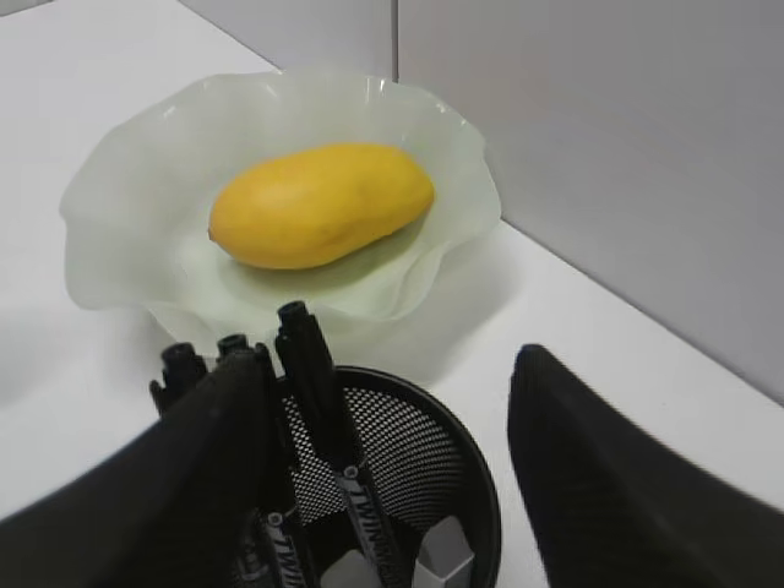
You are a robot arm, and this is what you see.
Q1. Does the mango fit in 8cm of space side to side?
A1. yes

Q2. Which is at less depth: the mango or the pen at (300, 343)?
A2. pen

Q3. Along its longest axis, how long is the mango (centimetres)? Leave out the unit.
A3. 12.3

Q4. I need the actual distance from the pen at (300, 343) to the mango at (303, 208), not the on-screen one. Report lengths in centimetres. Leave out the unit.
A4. 16.4

